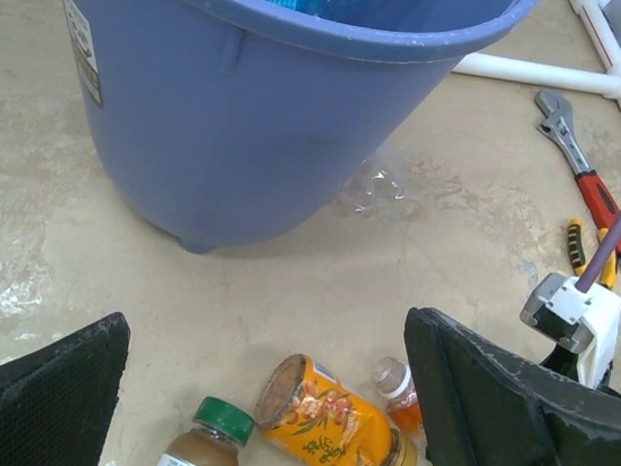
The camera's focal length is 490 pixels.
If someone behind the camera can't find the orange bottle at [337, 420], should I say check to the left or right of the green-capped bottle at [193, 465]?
Right

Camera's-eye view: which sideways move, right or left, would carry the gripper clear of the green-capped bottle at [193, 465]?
Right

